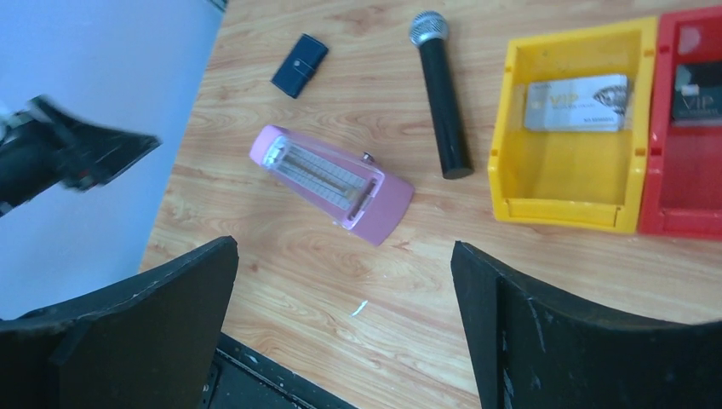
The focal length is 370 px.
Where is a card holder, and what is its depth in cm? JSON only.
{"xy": [294, 74], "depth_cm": 63.1}
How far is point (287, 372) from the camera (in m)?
0.508
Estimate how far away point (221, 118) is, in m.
0.751
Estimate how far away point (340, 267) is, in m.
0.502
